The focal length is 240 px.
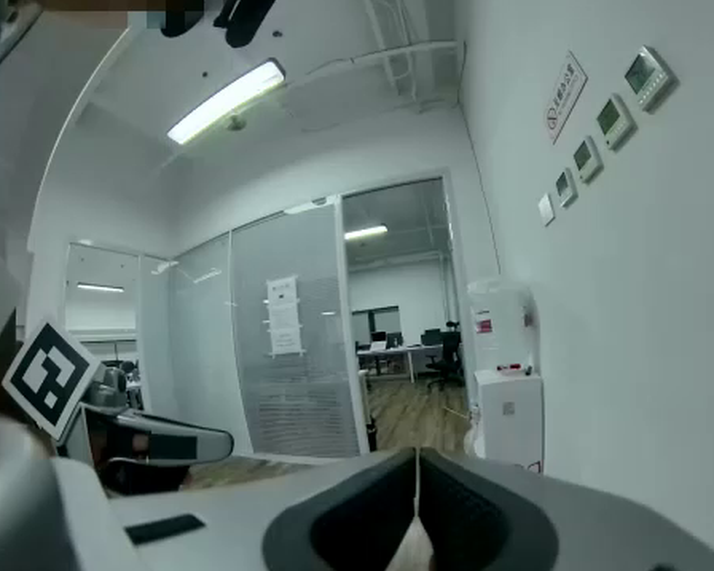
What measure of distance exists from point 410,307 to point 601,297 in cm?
433.0

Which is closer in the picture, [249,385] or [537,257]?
[537,257]

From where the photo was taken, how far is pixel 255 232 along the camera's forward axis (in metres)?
2.475

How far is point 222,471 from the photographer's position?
184.4cm

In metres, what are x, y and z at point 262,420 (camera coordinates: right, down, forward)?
(-0.980, 1.253, 2.121)

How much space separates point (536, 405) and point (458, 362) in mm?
3593

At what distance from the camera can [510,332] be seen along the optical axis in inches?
34.72

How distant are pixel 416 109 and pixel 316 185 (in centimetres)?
119.0

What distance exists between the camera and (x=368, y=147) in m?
2.173

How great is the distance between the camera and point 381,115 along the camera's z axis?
2.201m

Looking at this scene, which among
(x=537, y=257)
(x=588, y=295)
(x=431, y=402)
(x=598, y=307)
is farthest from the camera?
(x=431, y=402)

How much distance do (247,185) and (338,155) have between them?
1.094 meters

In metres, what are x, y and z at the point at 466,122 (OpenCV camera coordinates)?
(0.852, -1.463, 1.808)

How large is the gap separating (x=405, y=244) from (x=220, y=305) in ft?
10.618

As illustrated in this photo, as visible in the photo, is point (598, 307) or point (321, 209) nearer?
point (598, 307)

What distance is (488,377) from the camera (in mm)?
903

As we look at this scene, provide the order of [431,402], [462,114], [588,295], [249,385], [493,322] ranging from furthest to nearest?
[431,402] → [249,385] → [462,114] → [493,322] → [588,295]

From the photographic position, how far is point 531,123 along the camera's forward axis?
25.81 inches

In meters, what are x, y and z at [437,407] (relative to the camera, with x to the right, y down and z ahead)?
(1.067, 1.680, 2.899)

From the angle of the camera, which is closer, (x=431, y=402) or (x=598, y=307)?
(x=598, y=307)

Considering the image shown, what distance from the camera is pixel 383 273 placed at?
16.384 ft

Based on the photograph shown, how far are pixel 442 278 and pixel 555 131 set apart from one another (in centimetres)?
423.1

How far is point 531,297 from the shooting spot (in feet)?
2.915
